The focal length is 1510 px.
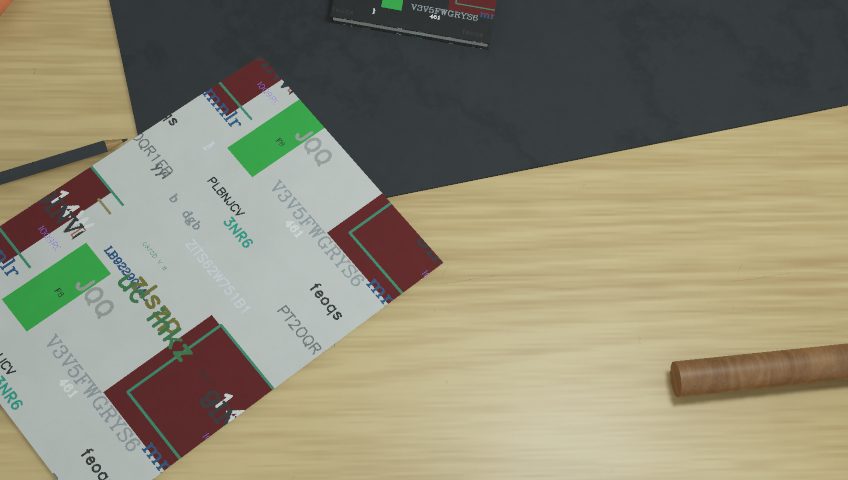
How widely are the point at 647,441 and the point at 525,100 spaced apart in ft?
0.89

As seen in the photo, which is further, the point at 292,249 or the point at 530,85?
the point at 530,85

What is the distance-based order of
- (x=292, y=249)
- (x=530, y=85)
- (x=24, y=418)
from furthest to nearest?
(x=530, y=85) → (x=292, y=249) → (x=24, y=418)

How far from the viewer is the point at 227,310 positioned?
1034mm

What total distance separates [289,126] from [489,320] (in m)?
0.20

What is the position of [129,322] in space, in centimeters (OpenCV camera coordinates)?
(-20.0, 5.6, 102.4)

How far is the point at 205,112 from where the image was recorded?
3.587 feet

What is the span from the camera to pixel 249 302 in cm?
103.8

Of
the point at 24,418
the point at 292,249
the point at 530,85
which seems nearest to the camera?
the point at 24,418

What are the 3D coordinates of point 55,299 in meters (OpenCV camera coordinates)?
(-0.250, 0.040, 1.026)

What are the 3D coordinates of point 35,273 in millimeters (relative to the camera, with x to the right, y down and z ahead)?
(-266, 23, 1033)

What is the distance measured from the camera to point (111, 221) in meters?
1.05

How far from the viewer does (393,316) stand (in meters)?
1.05

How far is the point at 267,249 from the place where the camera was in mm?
1055

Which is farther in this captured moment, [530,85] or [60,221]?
[530,85]

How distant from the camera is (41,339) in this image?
1.01 meters

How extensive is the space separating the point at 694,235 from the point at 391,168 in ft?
0.74

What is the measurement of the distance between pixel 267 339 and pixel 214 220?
9.6 centimetres

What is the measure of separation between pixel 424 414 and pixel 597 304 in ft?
0.49

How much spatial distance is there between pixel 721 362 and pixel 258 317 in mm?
317

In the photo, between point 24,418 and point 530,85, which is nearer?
point 24,418

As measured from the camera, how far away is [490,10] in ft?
3.74

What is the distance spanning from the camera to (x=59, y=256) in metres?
1.04
